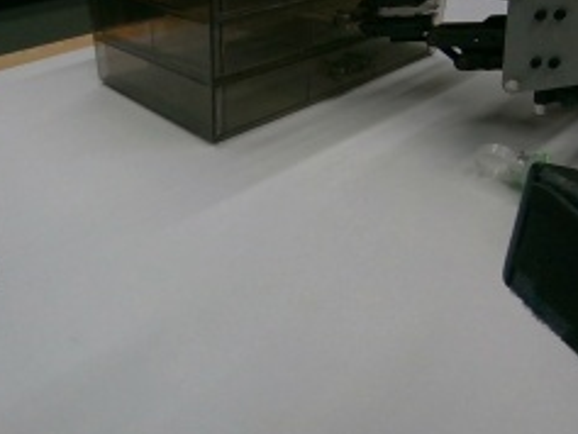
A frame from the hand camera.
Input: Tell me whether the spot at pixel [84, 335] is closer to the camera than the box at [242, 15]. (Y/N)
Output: Y
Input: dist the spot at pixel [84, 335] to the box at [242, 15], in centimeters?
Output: 18.4 centimeters
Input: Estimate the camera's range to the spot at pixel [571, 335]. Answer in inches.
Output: 3.4 inches
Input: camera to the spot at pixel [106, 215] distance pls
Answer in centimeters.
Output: 24.5 centimeters
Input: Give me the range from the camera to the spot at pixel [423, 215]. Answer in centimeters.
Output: 26.1 centimeters
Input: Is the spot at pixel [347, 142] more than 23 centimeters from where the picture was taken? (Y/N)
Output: Y
